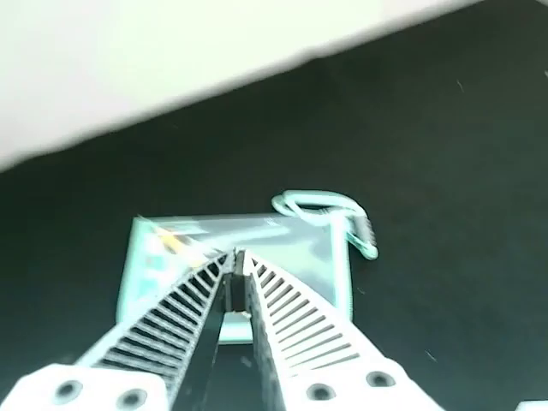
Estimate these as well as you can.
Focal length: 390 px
**In this image, is the spot at pixel column 223, row 122 over 0.7 m away from the camera?**
Nope

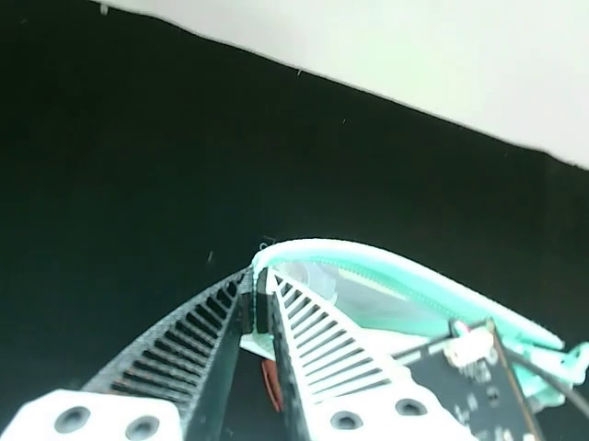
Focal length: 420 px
**In this image, is the spot at pixel column 79, row 255 over 0.2 m away from the camera?**
Yep

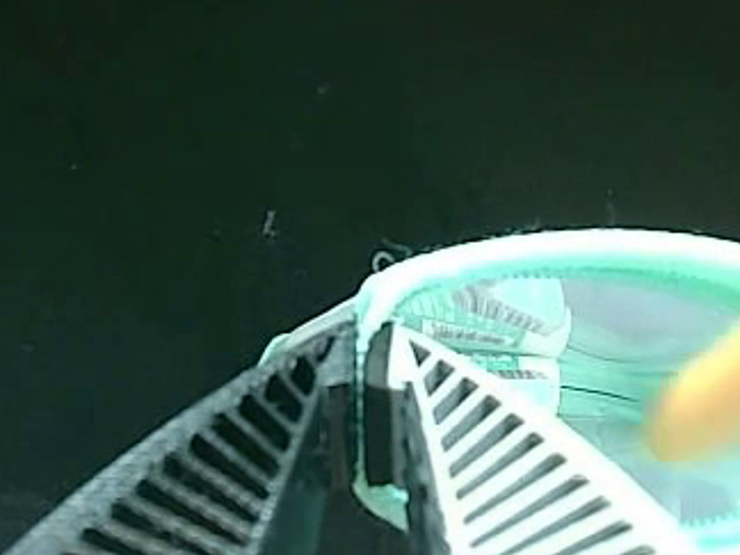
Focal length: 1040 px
**In this image, is the spot at pixel column 416, row 138 over 0.6 m away from the camera?**
Nope

